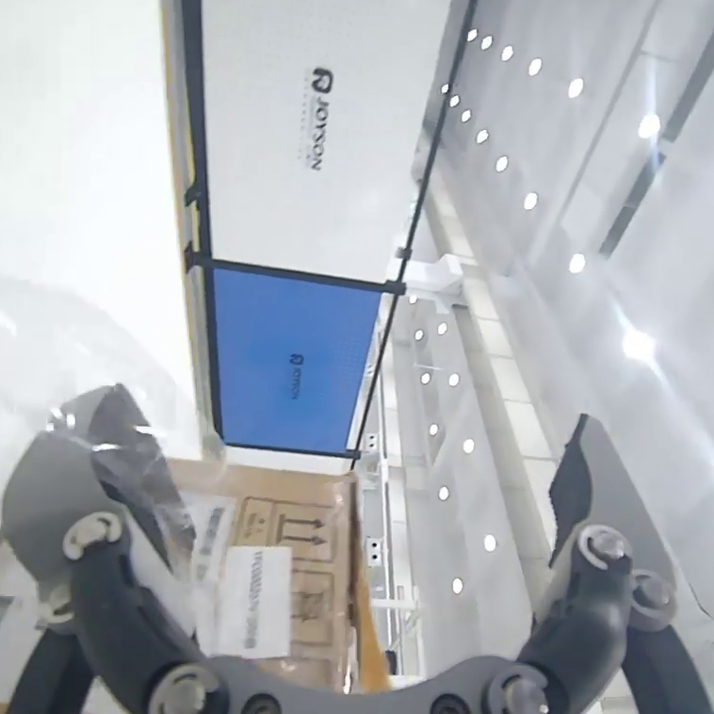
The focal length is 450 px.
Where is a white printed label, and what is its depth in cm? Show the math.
Pixel: (257, 577)
Edge pixels: (218, 602), (290, 603)
Size in the image = sqrt((290 - 218)^2 + (603 - 602)^2) = 72 px
Real size: about 3.4 cm
Distance = focal length * real size / size in the image = 450 * 3.4 / 72 = 21.2 cm
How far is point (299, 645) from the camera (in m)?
0.20
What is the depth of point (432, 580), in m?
6.53
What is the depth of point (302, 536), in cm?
24.2
